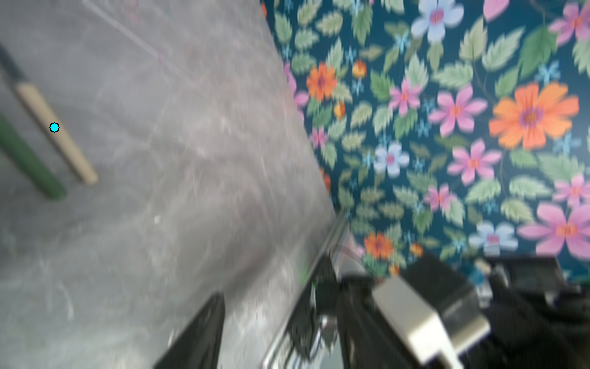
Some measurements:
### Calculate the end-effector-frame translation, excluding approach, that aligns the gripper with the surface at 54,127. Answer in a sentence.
Before approaching the surface at 54,127, the arm must first move 7.3 inches left and 2.1 inches up.

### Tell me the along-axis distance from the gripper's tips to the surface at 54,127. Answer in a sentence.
Measured along the approach axis, the fingertips are short of the surface at 54,127 by 4.4 inches.

